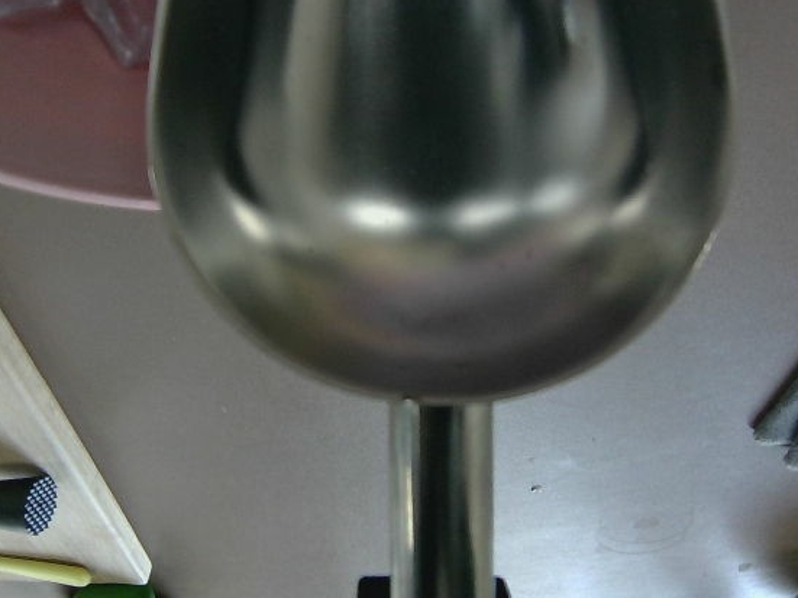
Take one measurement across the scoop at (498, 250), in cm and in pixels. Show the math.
Physical span ≈ 10.3 cm
Edge pixels: (181, 250), (704, 250)
Apparent span = 704 − 181 = 523 px
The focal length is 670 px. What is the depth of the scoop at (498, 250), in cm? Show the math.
Distance = focal length × physical span / apparent span = 670 × 10.3 / 523 = 13.2 cm
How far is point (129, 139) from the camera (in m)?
0.163
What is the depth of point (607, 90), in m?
0.128
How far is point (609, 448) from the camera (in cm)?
38.0
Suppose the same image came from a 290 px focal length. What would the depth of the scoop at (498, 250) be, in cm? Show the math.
Distance = focal length × physical span / apparent span = 290 × 10.3 / 523 = 5.7 cm
